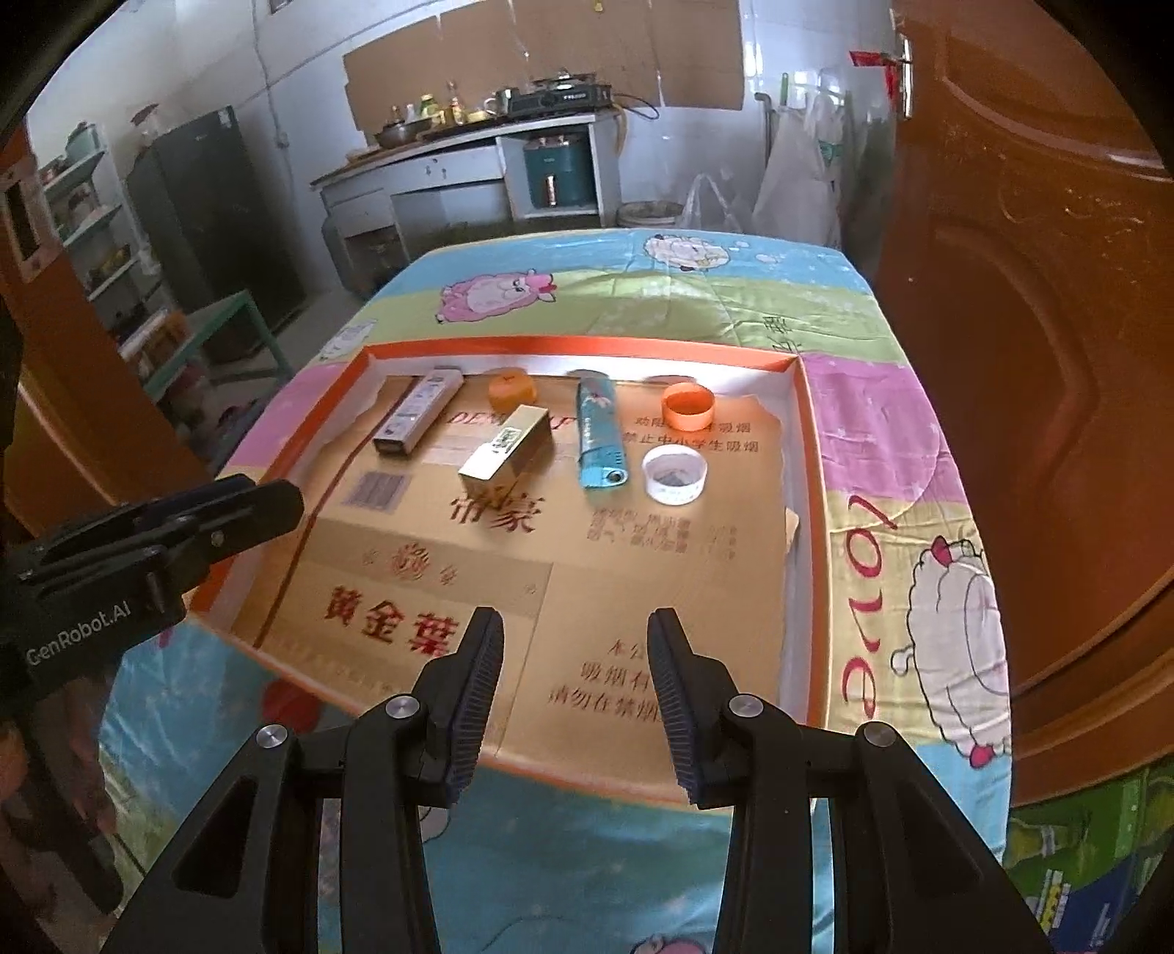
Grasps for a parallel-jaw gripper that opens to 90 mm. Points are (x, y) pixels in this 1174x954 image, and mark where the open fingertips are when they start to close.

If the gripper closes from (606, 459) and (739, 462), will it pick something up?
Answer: No

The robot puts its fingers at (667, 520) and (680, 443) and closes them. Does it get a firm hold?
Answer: Yes

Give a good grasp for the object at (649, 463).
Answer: [[669, 425], [681, 545]]

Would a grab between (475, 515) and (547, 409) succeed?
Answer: Yes

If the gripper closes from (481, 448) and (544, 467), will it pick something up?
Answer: Yes

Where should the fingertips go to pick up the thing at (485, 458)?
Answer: [[469, 449], [551, 482]]

